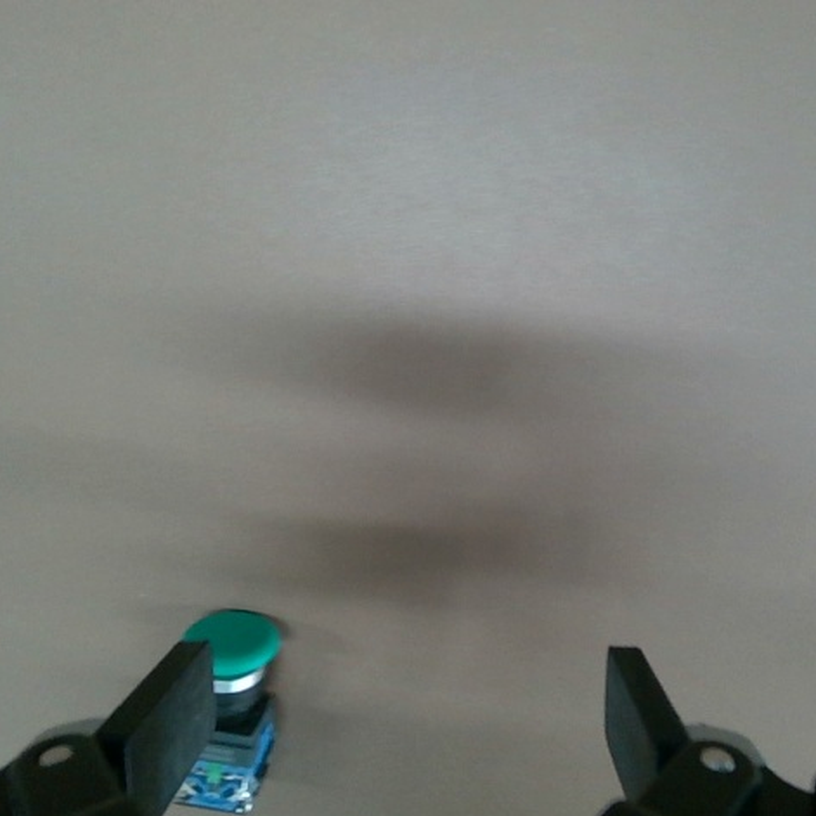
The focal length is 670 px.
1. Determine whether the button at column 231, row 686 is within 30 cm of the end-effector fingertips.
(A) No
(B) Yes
B
